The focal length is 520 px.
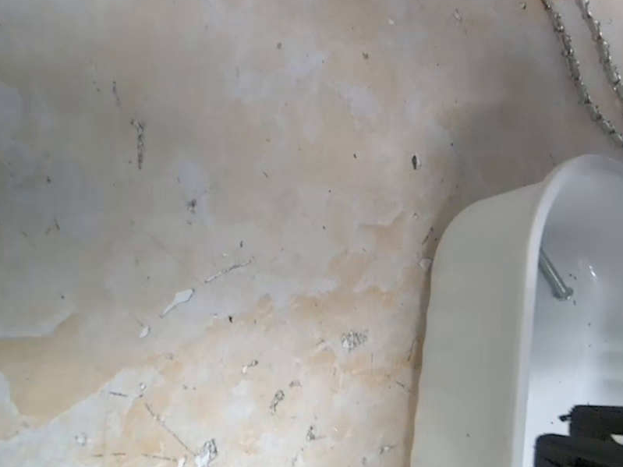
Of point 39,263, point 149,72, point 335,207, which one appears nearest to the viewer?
point 39,263

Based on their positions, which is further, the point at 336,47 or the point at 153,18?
the point at 336,47

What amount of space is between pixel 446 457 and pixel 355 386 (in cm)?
4.5

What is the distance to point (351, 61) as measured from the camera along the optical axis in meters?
0.24

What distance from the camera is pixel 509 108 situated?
0.950 feet

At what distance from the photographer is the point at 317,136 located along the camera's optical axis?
0.740ft

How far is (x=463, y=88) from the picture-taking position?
273 millimetres

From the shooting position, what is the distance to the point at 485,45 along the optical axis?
0.930 feet

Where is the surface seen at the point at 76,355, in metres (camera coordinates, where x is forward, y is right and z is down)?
(0.171, -0.078, 0.038)

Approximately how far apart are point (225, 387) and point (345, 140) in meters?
0.11

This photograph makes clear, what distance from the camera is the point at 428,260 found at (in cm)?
25.1

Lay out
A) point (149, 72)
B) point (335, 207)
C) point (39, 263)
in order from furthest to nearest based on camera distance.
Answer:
1. point (335, 207)
2. point (149, 72)
3. point (39, 263)

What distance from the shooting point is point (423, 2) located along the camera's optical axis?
26.3 centimetres

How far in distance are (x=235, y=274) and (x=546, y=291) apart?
18.6 centimetres

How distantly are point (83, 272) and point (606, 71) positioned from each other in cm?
33.0

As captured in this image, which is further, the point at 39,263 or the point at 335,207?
the point at 335,207

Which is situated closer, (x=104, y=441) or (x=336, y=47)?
(x=104, y=441)

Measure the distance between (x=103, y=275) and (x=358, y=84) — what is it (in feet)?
0.44

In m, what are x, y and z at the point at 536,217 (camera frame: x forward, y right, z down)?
(0.193, 0.083, -0.005)

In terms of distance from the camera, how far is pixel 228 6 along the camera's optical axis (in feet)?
0.69

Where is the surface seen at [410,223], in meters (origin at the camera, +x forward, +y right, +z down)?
(0.248, 0.046, -0.004)

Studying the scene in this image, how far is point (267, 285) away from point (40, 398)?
0.286 ft

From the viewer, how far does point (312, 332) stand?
217 mm
